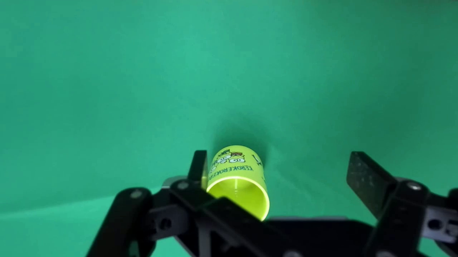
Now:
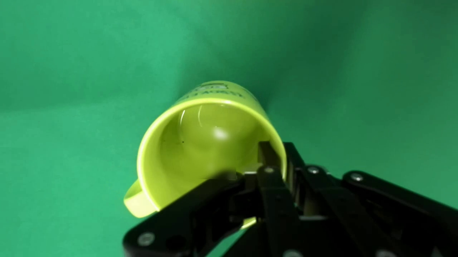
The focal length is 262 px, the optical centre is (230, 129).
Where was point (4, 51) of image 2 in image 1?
[147, 158]
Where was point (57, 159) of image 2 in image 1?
hidden
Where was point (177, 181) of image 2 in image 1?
hidden
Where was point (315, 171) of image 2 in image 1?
on the gripper
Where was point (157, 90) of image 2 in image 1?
hidden
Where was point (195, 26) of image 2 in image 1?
[245, 131]
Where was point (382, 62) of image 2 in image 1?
[366, 134]
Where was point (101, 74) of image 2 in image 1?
hidden
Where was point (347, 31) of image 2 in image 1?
[339, 120]
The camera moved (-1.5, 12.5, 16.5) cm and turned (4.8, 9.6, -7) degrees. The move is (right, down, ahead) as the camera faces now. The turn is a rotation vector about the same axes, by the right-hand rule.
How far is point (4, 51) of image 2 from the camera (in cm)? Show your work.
Same point in image 1: (147, 158)
Lens distortion: small
Corrected for the turn = (147, 158) rotated by (-4.8, -9.6, 7) degrees = (90, 169)
Parallax in y = 169 - 51 = 118 px
Pixels from centre = 169 - 129 = 40 px
Depth = (focal length · move down - pixels from centre · move ahead) / parallax = (262 · 12.5 - 40 · 16.5) / 118 = (3275 - 660) / 118 = 2615 / 118 = 22.2 cm
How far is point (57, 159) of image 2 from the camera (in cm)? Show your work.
Same point in image 1: hidden, so can't triangulate
Depth ≈ 25.3 cm
